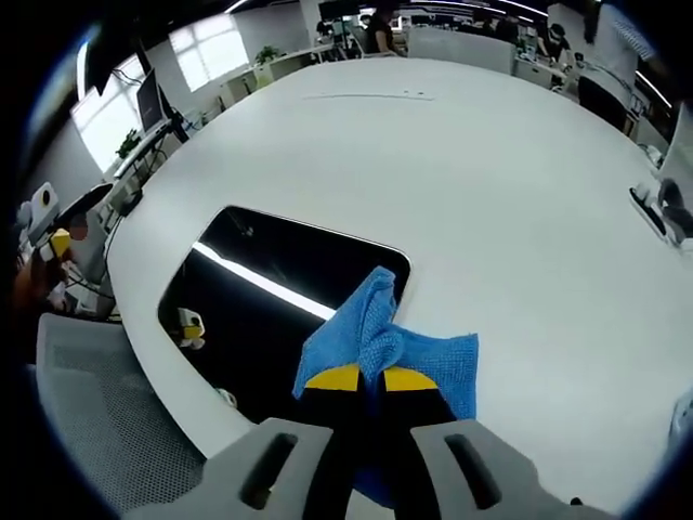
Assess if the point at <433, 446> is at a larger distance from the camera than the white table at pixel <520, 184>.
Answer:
no
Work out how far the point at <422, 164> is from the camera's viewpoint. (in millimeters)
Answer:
224 millimeters
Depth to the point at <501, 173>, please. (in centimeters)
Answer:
20.3 centimeters
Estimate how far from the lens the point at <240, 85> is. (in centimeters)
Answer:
289.8 centimeters
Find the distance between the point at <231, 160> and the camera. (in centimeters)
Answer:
31.7 centimeters
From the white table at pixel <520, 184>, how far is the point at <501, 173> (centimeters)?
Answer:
2.5 centimeters
